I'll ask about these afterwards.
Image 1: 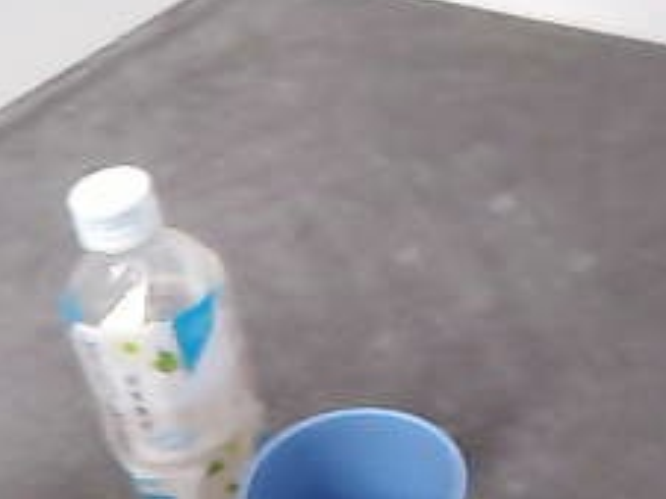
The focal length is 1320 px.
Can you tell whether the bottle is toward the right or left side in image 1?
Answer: left
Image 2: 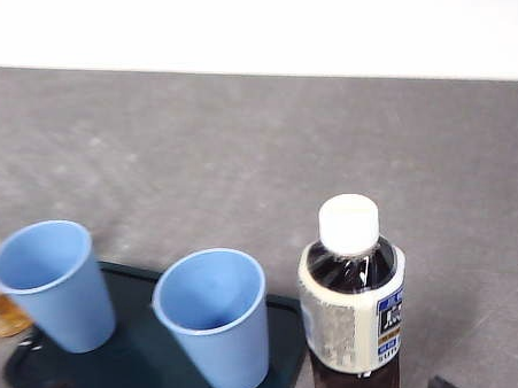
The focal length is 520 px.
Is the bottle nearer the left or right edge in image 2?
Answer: right
